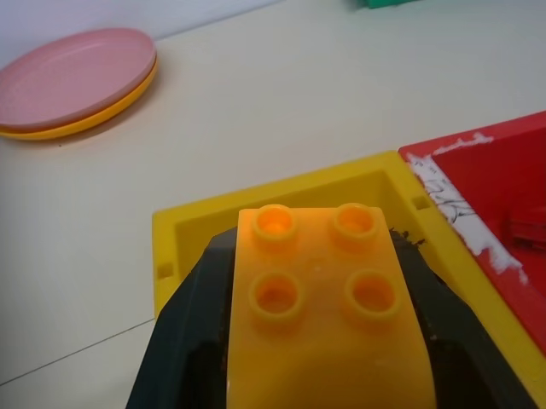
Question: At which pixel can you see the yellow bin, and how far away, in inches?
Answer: <282, 191>, 6.4 inches

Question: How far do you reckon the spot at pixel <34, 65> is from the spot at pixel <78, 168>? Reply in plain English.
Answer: Approximately 8.2 inches.

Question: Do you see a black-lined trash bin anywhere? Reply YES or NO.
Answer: NO

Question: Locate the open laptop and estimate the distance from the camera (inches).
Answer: I can't see the open laptop here.

